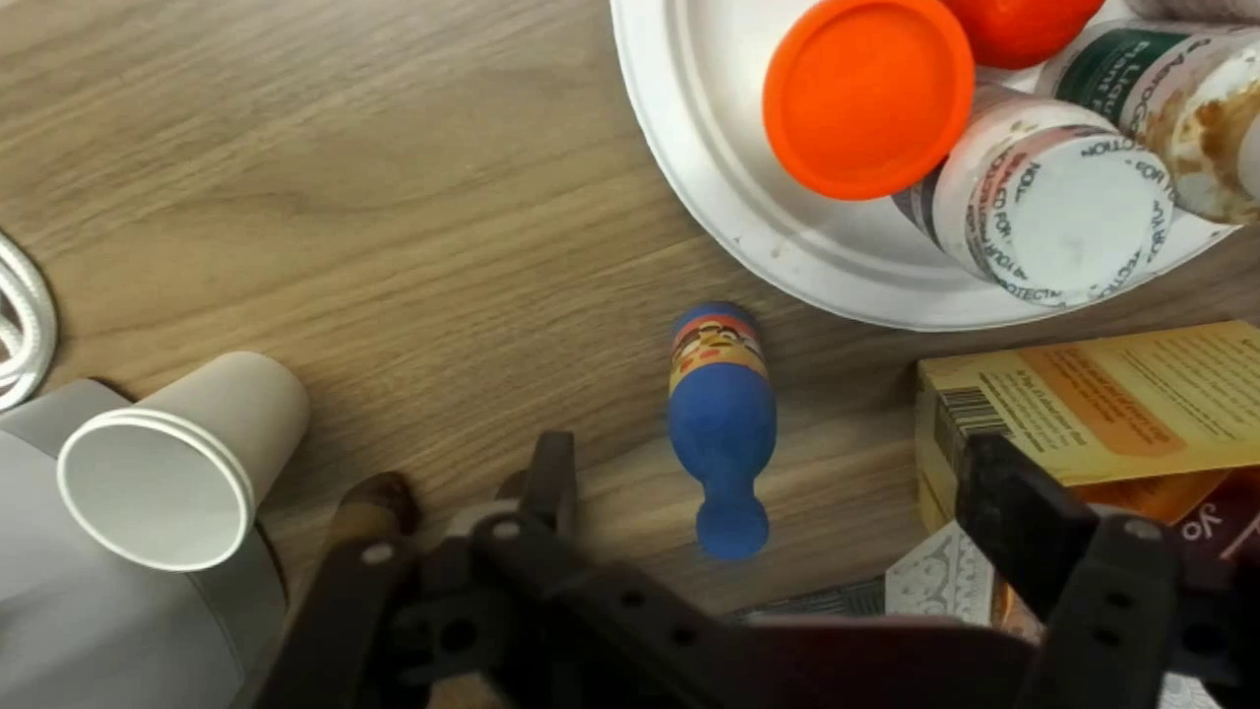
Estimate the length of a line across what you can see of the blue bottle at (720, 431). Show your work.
Physical size ≈ 3.1 cm
Edges: (667, 431), (777, 431)
Size in pixels = 777 - 667 = 110 px
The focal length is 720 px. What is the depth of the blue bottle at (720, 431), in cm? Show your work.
Distance from the camera = focal length · physical size / size in pixels = 720 · 3.1 / 110 = 20.3 cm
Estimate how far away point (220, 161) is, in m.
0.252
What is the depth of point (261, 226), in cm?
26.2
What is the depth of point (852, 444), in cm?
28.6
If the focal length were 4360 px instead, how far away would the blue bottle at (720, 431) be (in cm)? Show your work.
Distance from the camera = focal length · physical size / size in pixels = 4360 · 3.1 / 110 = 122.9 cm
